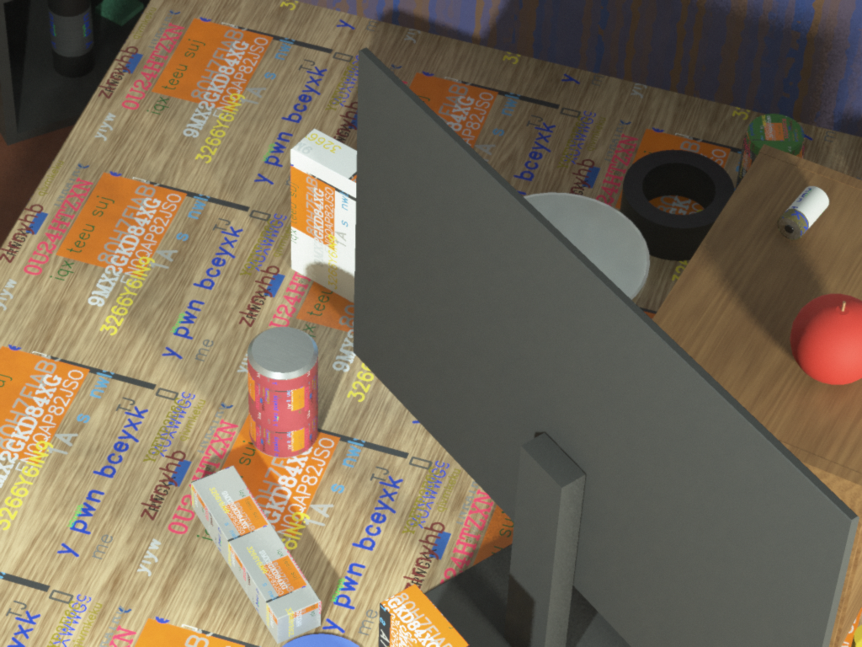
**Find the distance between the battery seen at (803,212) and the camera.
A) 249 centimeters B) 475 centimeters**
A

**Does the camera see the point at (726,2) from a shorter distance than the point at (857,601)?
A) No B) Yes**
A

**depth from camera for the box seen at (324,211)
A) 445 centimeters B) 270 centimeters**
B

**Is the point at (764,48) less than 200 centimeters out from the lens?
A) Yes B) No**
B

